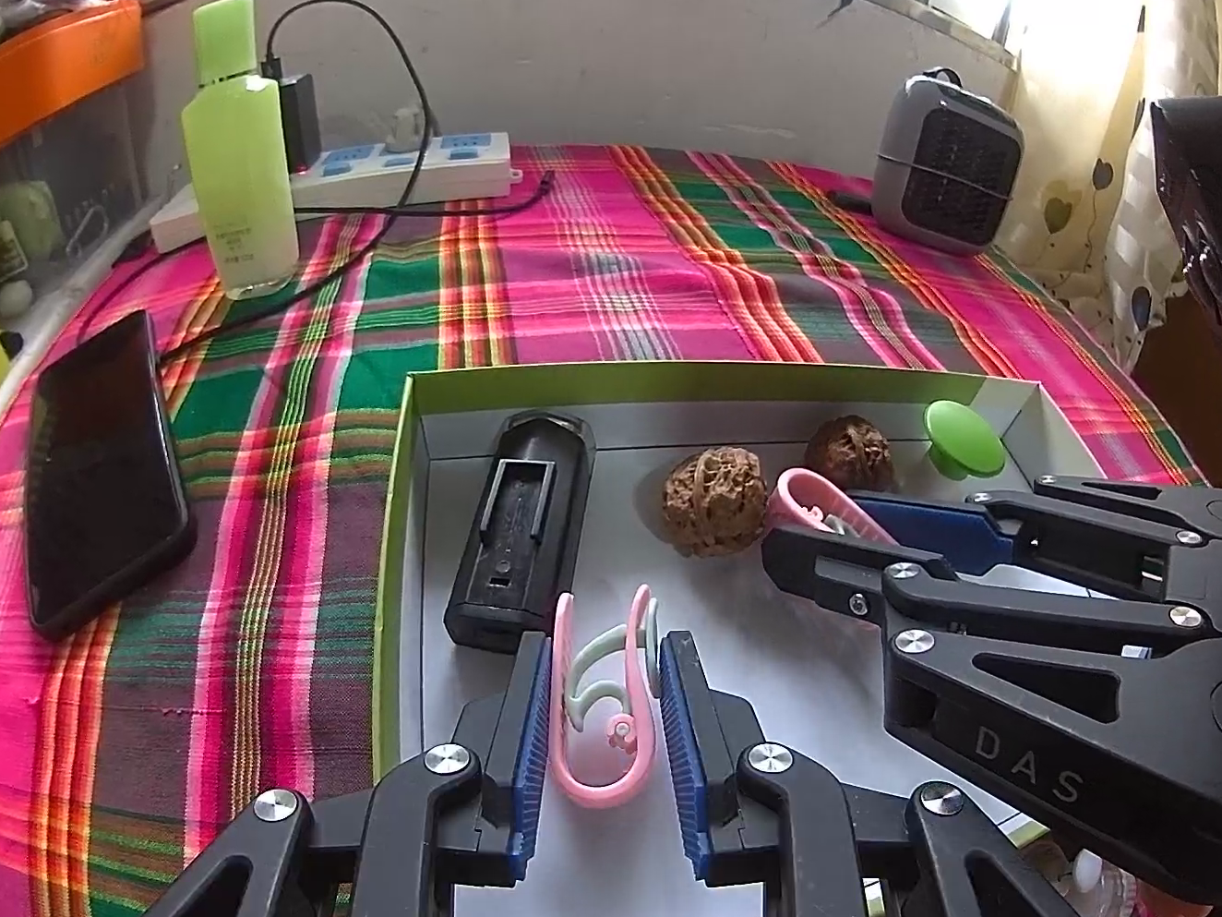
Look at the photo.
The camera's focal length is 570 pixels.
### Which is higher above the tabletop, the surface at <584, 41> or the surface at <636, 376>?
the surface at <584, 41>

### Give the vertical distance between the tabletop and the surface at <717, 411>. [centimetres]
around 1.8 centimeters

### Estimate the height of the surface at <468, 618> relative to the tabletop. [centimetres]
around 2.0 centimeters

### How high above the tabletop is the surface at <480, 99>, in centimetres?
around 2.6 centimeters

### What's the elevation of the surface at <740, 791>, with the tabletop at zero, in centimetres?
around 5.1 centimeters

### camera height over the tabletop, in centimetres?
around 13.4 centimeters

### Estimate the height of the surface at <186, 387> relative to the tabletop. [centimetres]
around 0.0 centimeters

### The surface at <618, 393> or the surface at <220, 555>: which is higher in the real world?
the surface at <618, 393>

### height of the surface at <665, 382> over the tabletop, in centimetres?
around 3.0 centimeters

